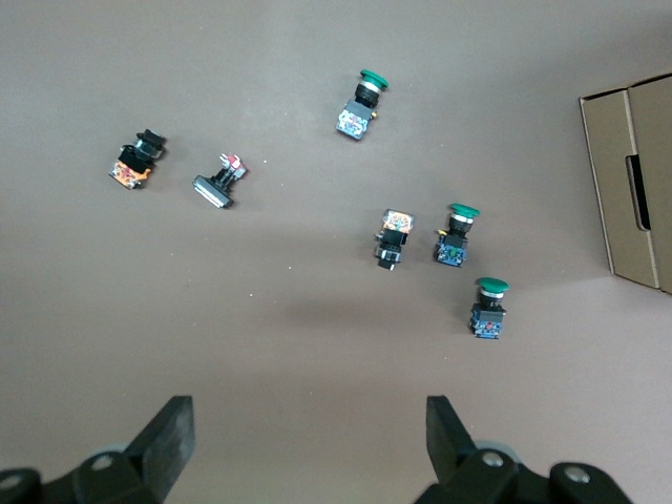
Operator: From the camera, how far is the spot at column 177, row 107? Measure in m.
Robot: Roughly 0.516 meters
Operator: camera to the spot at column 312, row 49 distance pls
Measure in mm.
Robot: Roughly 501 millimeters
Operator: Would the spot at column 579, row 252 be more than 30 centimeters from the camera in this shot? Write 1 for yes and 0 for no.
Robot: 1
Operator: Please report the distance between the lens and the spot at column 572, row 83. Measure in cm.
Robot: Roughly 50.4 centimeters
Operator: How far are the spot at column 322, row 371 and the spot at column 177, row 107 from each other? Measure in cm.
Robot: Roughly 40.5 centimeters
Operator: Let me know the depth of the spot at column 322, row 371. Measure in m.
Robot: Roughly 0.582 meters
